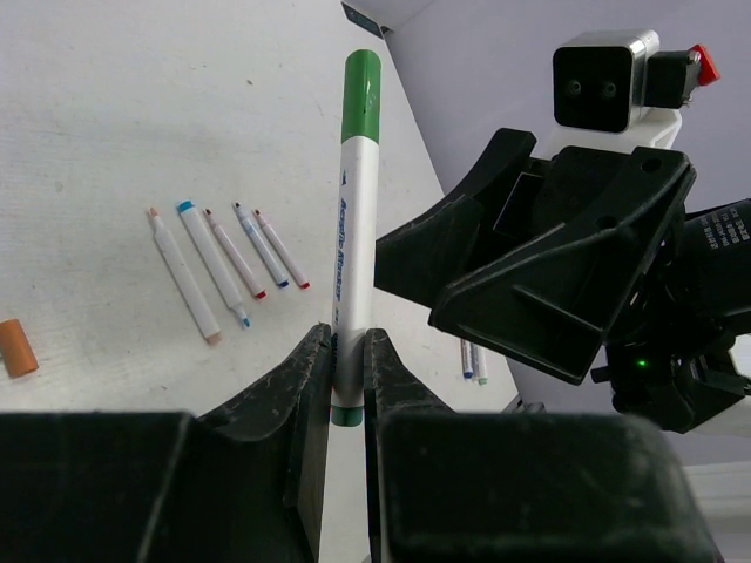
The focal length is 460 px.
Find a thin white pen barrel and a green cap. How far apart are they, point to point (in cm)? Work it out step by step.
Thin white pen barrel: pixel (358, 178), depth ≈ 14.7 cm
Green cap: pixel (360, 114), depth ≈ 14.9 cm
Difference in the image plane ≈ 2.2 cm
Depth difference = 14.9 − 14.7 = 0.2 cm
Distance = √(difference in the image plane² + depth difference²) = √(2.2² + 0.2²) = 2.2 cm
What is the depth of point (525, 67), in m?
0.757
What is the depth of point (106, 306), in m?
0.303
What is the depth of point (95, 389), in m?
0.283
